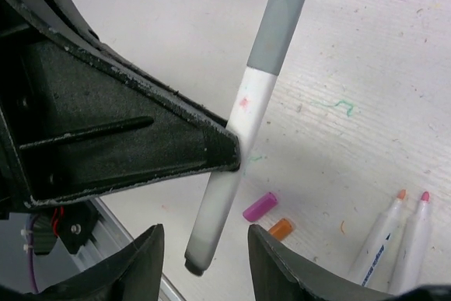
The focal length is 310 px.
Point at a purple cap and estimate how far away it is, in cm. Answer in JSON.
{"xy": [268, 201], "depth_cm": 25.9}
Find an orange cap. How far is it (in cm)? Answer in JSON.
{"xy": [284, 227], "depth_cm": 24.8}
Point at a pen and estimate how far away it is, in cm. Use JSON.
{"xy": [412, 247], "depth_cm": 19.8}
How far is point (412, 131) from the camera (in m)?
0.21
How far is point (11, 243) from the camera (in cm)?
51.8
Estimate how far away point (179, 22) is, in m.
0.36
